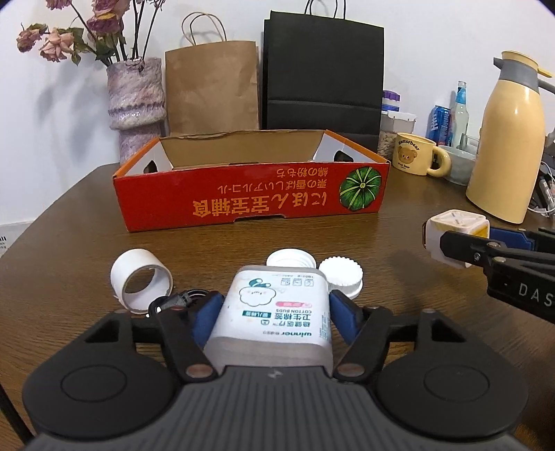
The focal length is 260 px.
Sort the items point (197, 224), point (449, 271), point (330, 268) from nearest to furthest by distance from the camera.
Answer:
point (330, 268)
point (449, 271)
point (197, 224)

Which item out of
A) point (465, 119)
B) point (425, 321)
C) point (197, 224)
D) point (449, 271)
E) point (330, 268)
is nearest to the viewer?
point (425, 321)

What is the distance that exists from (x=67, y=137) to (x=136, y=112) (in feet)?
1.04

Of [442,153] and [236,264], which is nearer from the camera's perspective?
[236,264]

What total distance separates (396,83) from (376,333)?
28.62 inches

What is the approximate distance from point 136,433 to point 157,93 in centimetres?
57.4

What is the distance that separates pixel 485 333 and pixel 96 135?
834mm

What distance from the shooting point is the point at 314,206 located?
0.31 meters

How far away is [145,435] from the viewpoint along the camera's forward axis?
3.4 cm

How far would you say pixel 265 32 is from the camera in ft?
1.42

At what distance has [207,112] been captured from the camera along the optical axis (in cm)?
50.1

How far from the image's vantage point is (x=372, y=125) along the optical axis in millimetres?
514

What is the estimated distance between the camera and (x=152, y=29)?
16.66 inches

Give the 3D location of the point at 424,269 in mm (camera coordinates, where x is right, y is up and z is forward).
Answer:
(150, -39, 230)

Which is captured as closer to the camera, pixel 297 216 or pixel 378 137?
pixel 297 216

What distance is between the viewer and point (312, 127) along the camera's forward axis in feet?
1.66

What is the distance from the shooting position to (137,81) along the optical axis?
0.40 metres

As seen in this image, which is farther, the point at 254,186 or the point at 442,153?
the point at 442,153

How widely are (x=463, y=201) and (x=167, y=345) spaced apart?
0.51m

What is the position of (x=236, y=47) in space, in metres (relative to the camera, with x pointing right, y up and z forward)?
(-0.084, 0.393, 0.446)

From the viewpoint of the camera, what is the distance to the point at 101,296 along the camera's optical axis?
0.19 metres

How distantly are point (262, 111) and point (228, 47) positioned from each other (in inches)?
6.57

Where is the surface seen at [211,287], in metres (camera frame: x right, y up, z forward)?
(-0.054, -0.046, 0.209)
